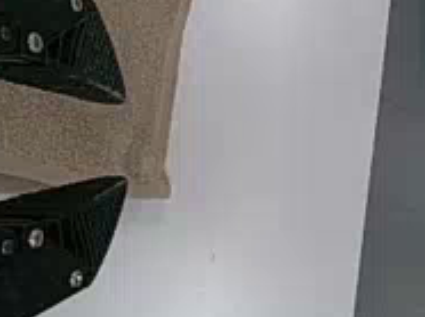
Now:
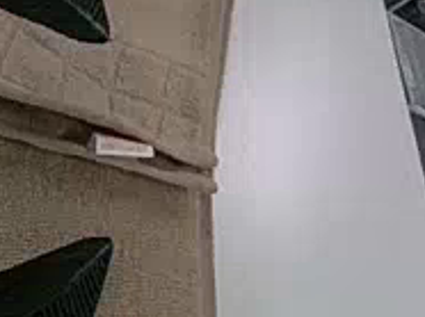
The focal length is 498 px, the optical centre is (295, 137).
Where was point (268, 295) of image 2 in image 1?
out of view
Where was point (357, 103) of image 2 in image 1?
out of view
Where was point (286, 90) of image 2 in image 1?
out of view
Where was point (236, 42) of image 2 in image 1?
out of view
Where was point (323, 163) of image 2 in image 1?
out of view
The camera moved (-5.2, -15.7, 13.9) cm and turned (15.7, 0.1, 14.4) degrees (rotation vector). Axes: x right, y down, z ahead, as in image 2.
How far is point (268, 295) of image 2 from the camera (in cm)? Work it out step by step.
In image 1: out of view, so can't triangulate
Depth ≈ 29.3 cm
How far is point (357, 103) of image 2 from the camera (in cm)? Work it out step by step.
In image 1: out of view, so can't triangulate
Depth ≈ 44.7 cm
